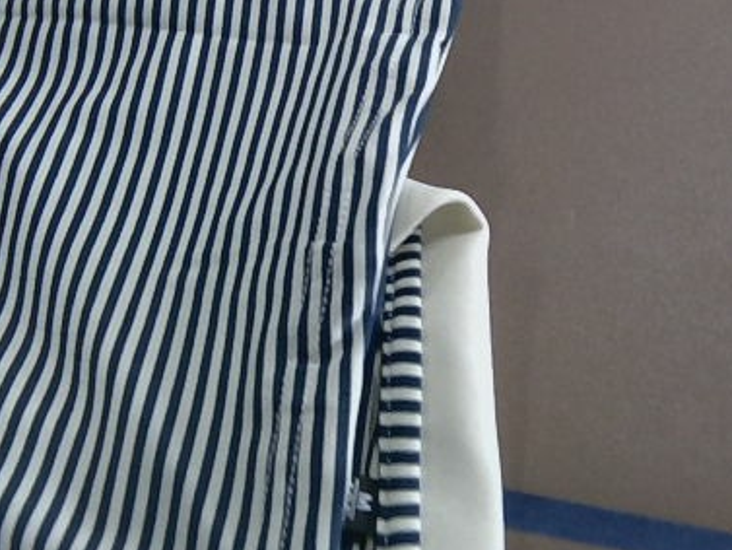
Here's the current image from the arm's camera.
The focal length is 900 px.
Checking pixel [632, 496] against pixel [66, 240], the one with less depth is pixel [632, 496].
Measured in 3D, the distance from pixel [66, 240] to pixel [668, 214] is 17.8 centimeters.
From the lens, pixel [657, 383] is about 24.0 centimeters away.
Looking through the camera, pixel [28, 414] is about 24.5 centimeters away.
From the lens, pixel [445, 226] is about 25.3 centimeters away.
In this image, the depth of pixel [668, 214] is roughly 26.4 centimeters.
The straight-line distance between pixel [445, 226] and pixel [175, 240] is 7.9 centimeters.
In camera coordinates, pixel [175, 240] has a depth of 26.6 centimeters.
